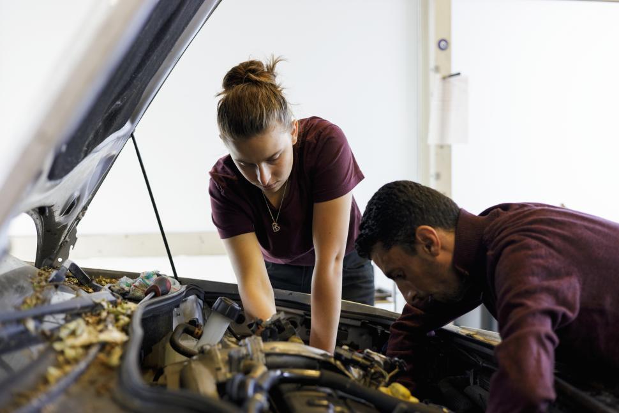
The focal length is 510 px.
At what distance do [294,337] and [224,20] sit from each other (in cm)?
288

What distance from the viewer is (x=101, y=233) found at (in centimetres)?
365

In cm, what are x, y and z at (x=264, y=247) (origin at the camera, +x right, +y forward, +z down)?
(-16, 183, 15)

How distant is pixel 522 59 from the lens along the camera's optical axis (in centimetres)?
374

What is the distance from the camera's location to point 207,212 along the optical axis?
3.72 m

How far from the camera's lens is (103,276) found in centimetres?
168

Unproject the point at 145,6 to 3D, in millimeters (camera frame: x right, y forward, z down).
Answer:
(-245, 762, -299)

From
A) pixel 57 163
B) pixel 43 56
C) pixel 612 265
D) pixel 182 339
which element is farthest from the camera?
pixel 43 56

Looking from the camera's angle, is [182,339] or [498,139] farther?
[498,139]

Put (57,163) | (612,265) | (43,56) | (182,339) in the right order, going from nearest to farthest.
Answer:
(57,163)
(612,265)
(182,339)
(43,56)

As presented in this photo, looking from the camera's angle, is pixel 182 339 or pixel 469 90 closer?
pixel 182 339

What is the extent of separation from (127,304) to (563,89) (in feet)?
12.2

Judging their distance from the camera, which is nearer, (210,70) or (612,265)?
(612,265)

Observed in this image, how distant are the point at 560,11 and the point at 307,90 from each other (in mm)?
1985

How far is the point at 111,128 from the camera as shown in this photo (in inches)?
50.6

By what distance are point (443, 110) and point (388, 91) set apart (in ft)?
1.48

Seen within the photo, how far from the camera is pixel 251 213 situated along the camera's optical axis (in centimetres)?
164

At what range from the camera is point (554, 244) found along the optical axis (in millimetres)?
995

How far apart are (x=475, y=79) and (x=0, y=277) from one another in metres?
3.42

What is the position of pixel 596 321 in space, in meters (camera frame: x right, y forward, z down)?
(0.57, 1.01, 0.23)

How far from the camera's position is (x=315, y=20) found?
3.59 m

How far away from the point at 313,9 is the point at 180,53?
240cm

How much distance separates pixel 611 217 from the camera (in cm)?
397
